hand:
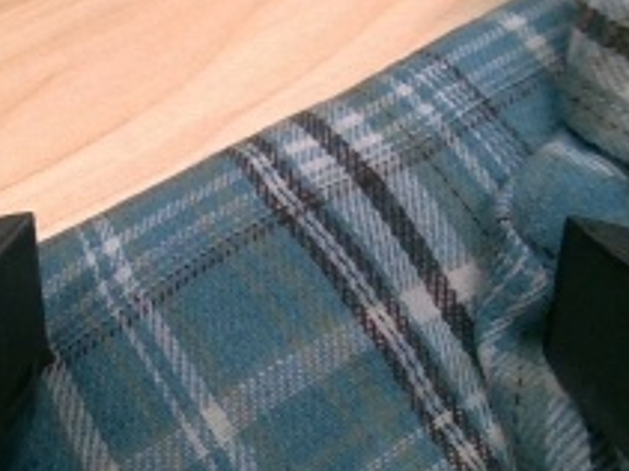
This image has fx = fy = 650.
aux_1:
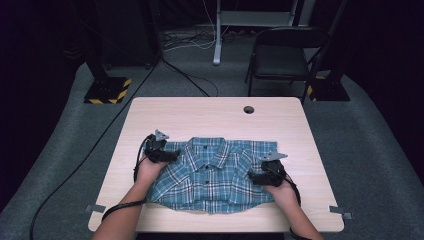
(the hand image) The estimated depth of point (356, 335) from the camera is eleven centimetres.
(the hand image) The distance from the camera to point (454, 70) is twelve centimetres.
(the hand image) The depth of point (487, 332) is ten centimetres.
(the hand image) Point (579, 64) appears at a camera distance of eleven centimetres.
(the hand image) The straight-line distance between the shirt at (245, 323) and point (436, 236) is four centimetres.
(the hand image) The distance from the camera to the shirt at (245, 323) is eleven centimetres.
